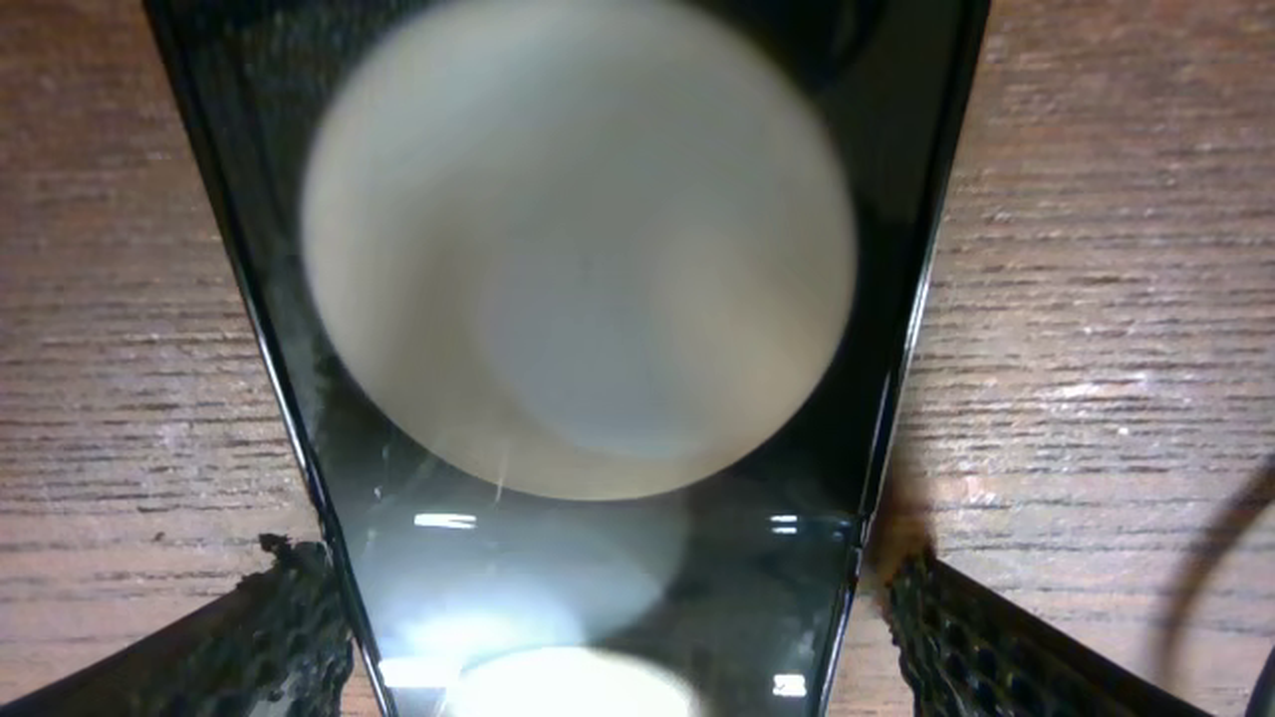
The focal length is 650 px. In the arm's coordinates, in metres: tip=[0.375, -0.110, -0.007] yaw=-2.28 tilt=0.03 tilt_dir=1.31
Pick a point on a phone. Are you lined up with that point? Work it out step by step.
Phone: pixel (674, 590)
Going straight down, the gripper lands at: (632, 588)
Error right in the picture ~ 0.006 m
Error up in the picture ~ 0.001 m
Picture right, in the arm's axes = (cos(yaw), sin(yaw)) = (cos(-2.28), sin(-2.28)) = (-0.651, -0.759)
Picture up, in the arm's axes = (-sin(yaw), cos(yaw)) = (0.759, -0.651)
Move = error right * picture right + error up * picture up = 0.006 * (-0.651, -0.759) + 0.001 * (0.759, -0.651) = (-0.003, -0.005) m
Goal = tip + move = (0.375, -0.110) + (-0.003, -0.005) = (0.372, -0.115) m
Length of the move = sqrt((-0.003)**2 + (-0.005)**2) = 0.006 m
Lined up (within 0.02 m)? 0.006 < 0.02, so yes
